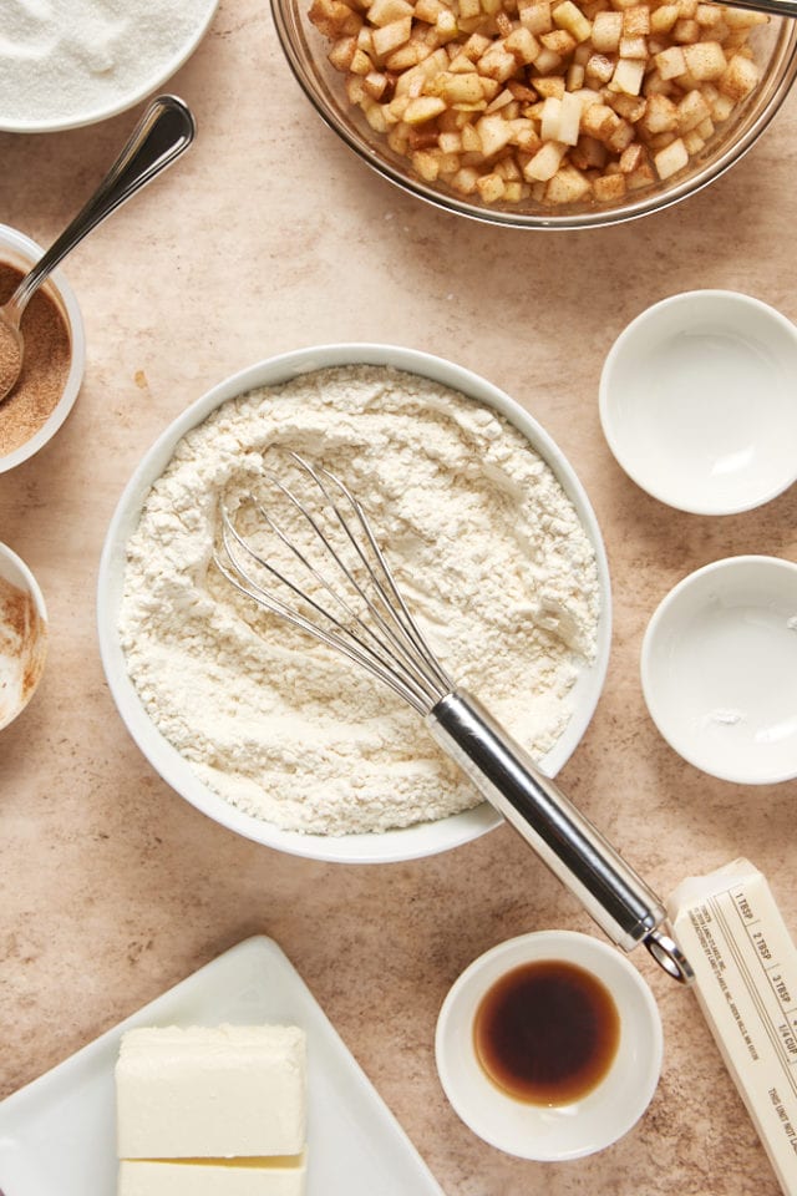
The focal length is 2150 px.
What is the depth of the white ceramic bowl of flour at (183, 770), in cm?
71.8
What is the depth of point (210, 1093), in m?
0.727
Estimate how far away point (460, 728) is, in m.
0.719
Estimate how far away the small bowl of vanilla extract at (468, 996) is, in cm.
75.2
